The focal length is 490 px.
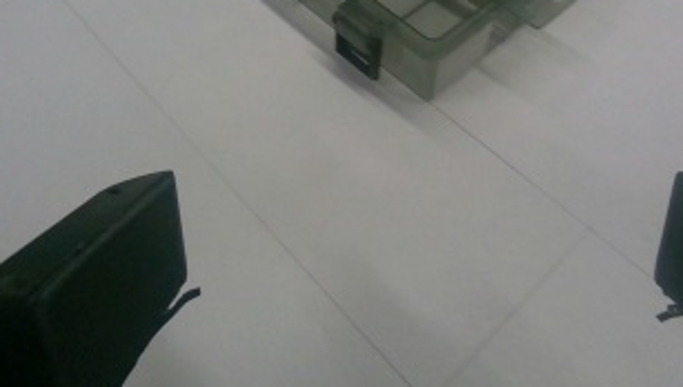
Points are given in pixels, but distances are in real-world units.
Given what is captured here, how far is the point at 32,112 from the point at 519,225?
23.0 centimetres

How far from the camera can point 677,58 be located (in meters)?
0.220

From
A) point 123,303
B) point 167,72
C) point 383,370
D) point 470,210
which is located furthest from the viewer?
point 167,72

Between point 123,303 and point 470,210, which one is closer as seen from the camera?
point 123,303

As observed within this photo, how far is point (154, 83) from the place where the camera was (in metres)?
0.241

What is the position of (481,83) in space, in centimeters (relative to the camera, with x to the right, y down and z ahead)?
(6.7, -5.2, 22.3)

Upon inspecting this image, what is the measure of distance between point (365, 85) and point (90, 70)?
0.140 meters

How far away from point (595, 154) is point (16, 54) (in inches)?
11.33

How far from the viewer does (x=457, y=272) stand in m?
0.186

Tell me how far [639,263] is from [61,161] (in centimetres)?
24.8

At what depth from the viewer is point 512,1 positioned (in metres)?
0.195

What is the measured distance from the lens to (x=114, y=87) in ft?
0.791

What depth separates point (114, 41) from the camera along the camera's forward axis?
25.5cm

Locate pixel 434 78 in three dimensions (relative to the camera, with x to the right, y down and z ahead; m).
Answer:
(0.040, -0.049, 0.203)

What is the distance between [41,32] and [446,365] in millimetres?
261

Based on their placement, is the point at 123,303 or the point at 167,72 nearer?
the point at 123,303

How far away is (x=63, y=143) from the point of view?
229 mm

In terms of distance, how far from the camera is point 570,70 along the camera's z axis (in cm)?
22.3

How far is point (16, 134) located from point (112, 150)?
48 millimetres

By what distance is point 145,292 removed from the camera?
0.081 m

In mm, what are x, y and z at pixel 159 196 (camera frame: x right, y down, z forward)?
(-31, 0, 84)

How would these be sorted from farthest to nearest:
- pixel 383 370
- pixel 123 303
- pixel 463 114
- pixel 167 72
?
pixel 167 72
pixel 463 114
pixel 383 370
pixel 123 303

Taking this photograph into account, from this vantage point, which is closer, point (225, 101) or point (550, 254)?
point (550, 254)
